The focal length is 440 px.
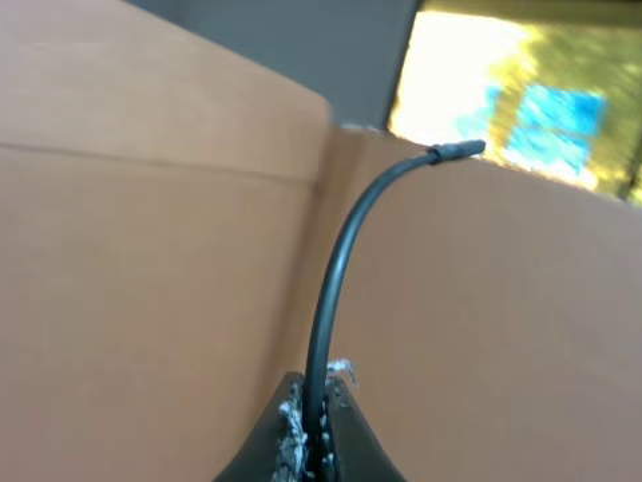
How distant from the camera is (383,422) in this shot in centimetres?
67.6

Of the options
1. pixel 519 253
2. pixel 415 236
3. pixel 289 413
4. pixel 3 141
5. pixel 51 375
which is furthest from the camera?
pixel 415 236

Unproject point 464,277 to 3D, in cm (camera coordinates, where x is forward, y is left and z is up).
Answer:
(60.3, -19.9, -5.1)

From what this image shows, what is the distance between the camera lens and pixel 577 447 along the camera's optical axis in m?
0.529

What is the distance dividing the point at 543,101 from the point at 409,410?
9.792ft

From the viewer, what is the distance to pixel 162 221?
1.659 feet

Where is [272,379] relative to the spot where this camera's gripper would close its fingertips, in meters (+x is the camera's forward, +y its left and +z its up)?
(0.737, 0.092, -0.231)

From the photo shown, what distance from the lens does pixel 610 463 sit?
1.675 feet

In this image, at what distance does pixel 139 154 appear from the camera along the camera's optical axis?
448 millimetres

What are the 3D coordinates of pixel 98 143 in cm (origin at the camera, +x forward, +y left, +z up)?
(40.7, 21.0, 9.1)

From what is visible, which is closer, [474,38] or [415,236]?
[415,236]

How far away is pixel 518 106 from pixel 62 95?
3.269 metres

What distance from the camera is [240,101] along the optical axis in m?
0.540

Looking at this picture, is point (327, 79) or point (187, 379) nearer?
point (187, 379)

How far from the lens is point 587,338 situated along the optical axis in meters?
0.521

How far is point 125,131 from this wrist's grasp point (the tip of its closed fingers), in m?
0.406

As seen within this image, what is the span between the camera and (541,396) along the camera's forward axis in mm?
551

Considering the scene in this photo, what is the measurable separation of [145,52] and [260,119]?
0.628ft

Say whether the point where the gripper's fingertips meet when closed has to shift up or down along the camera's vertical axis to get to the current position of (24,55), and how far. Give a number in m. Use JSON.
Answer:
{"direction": "up", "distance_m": 0.177}

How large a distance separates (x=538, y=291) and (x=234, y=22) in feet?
5.681

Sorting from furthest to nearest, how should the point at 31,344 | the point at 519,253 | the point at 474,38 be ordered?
the point at 474,38 > the point at 519,253 > the point at 31,344

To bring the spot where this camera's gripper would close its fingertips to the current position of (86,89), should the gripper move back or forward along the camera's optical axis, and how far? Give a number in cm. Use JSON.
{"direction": "forward", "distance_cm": 28.4}

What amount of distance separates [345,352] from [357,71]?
2243 mm

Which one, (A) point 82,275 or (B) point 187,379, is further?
(B) point 187,379

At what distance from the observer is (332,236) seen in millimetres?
744

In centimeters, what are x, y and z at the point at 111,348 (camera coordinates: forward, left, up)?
(51.1, 24.8, -12.7)

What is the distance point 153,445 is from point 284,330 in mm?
286
